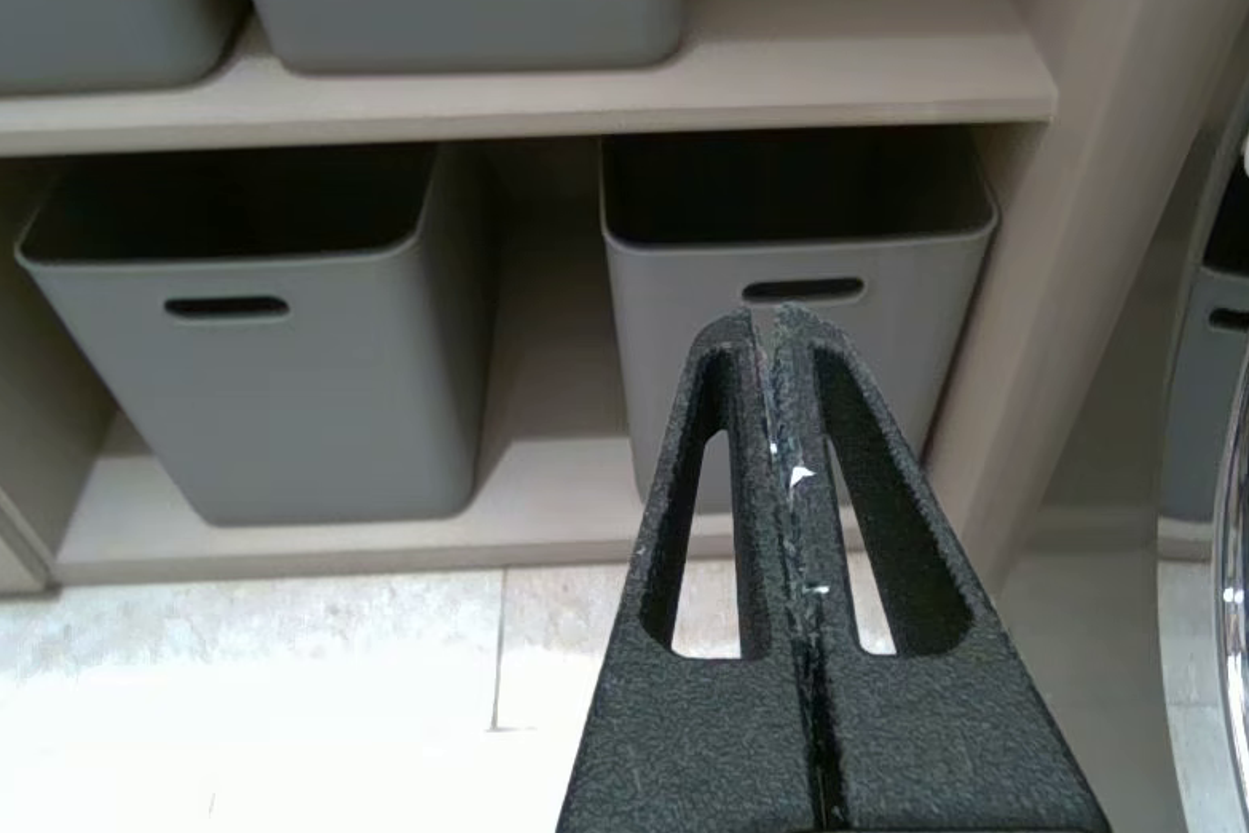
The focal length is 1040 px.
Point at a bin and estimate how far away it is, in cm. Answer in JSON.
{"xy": [702, 214], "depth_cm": 91.5}
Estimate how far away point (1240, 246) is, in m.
0.392
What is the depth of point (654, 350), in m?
0.707
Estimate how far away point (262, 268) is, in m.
0.638
